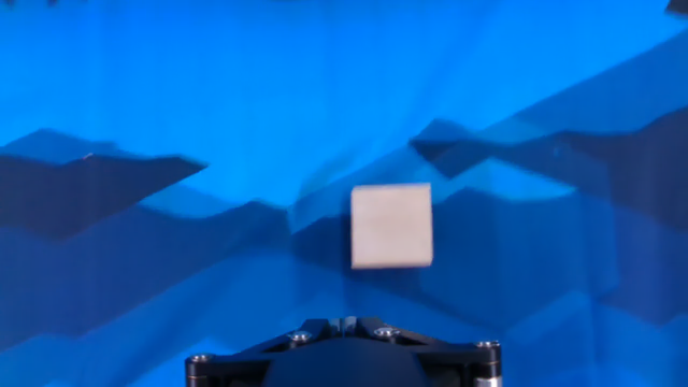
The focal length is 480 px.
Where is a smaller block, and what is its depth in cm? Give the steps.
Position in the image: (390, 208)
Opposite edges: (390, 185), (392, 266)
Apparent size = √((392 − 390)² + (266 − 185)²) = 81 px
Physical size ≈ 6.3 cm
Distance = focal length × physical size ÷ apparent size = 480 × 6.3 ÷ 81 = 37.3 cm
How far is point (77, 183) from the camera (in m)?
0.44
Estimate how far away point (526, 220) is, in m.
0.42
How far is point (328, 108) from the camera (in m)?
0.44
